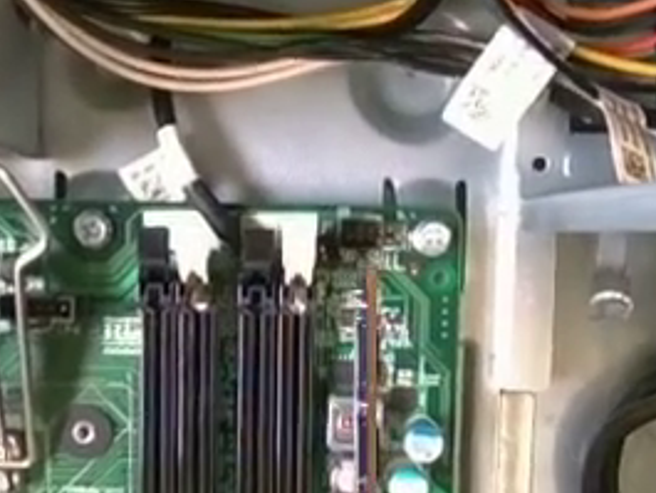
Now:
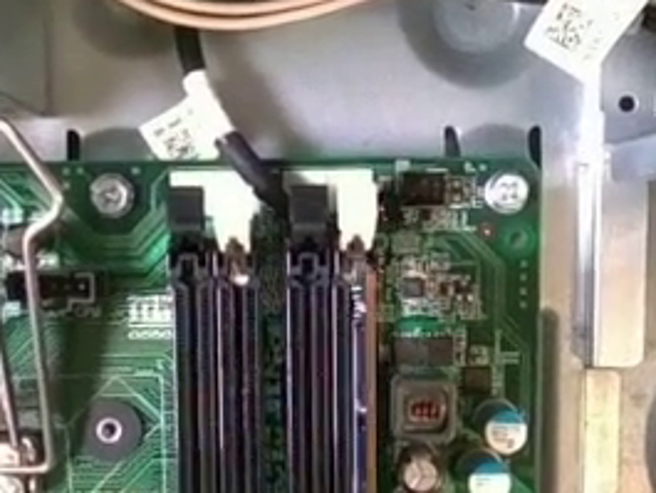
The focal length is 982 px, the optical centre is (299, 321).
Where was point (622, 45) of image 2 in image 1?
[533, 116]
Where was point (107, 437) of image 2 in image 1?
[81, 438]
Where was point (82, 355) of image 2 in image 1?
[62, 367]
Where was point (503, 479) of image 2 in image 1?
[422, 485]
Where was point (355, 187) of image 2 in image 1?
[298, 231]
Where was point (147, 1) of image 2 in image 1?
[127, 67]
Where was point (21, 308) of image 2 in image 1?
[10, 325]
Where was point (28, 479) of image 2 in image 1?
[12, 473]
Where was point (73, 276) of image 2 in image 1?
[55, 299]
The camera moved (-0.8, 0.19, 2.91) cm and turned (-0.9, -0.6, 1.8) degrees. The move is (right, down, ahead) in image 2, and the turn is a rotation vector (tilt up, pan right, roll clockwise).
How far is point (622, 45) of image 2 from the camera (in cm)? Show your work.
Same point in image 1: (533, 116)
Lens distortion: small
With the camera's turn undone = (533, 116) rotated by (0.9, 0.6, -1.8) degrees = (538, 92)
Disparity in x = 538 − 622 = -84 px
Pixels from centre = 538 − 299 = 239 px
Depth = (focal length × move right − pixels from centre × move ahead) / disparity = (982 × (-0.8) − 239 × 2.91) / (-84) = (-785.6 − 695.49) / (-84) = -1481.09 / (-84) = 17.6 cm
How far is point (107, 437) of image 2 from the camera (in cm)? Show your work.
Same point in image 1: (81, 438)
Lens distortion: small
With the camera's turn undone = (81, 438) rotated by (0.9, 0.6, -1.8) degrees = (96, 429)
Disparity in x = 96 − 107 = -11 px
Pixels from centre = 96 − 299 = -203 px
Depth = (focal length × move right − pixels from centre × move ahead) / disparity = (982 × (-0.8) − (-203) × 2.91) / (-11) = (-785.6 − (-590.73)) / (-11) = -194.87 / (-11) = 17.7 cm
